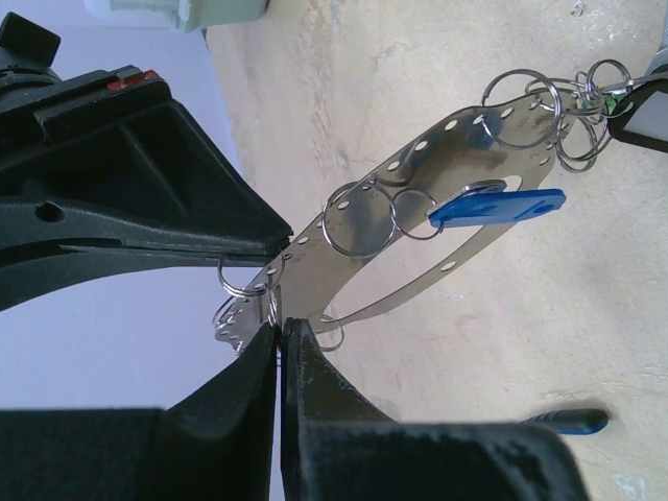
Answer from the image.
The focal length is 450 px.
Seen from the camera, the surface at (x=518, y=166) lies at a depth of 0.159 metres.
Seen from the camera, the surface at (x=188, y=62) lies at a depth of 0.880 metres.
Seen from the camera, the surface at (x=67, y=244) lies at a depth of 0.159 metres.
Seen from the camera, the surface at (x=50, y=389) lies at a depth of 0.624 metres.
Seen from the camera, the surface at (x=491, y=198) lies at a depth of 0.159 metres.
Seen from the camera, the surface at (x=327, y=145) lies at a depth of 0.496 metres.
